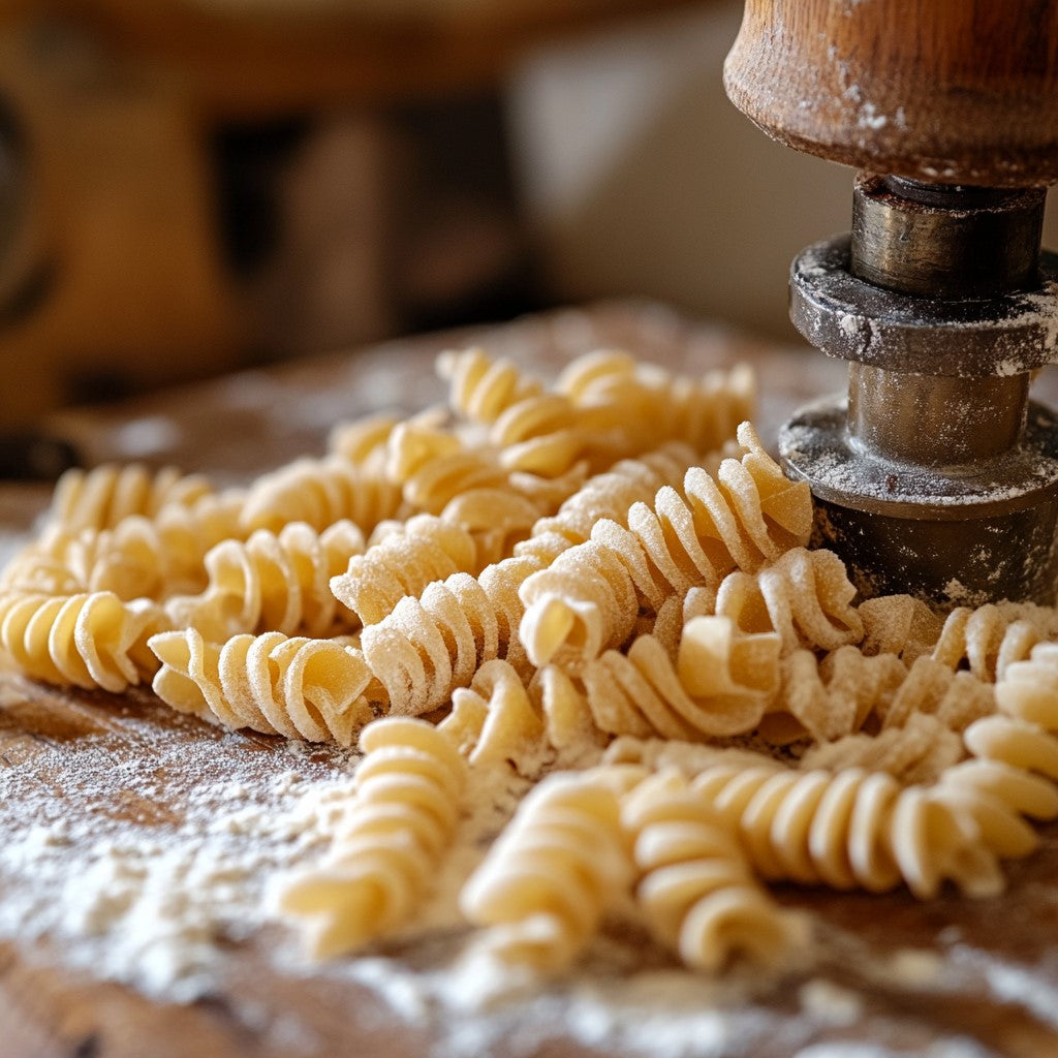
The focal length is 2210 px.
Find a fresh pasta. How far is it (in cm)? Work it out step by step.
Pixel: (382, 838)
Opposite edges: (320, 957), (437, 728)
Size in pixels = √((437 − 320)² + (957 − 728)²) = 257 px
Real size ≈ 3.4 cm
Depth = focal length × real size ÷ size in pixels = 2210 × 3.4 ÷ 257 = 29.2 cm
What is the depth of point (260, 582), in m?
0.361
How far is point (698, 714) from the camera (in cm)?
31.5
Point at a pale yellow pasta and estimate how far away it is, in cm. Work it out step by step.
Pixel: (850, 831)
Opposite edges: (692, 786), (997, 863)
Size in pixels = √((997 − 692)² + (863 − 786)²) = 315 px
Real size ≈ 4.2 cm
Depth = focal length × real size ÷ size in pixels = 2210 × 4.2 ÷ 315 = 29.5 cm
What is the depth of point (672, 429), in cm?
39.0
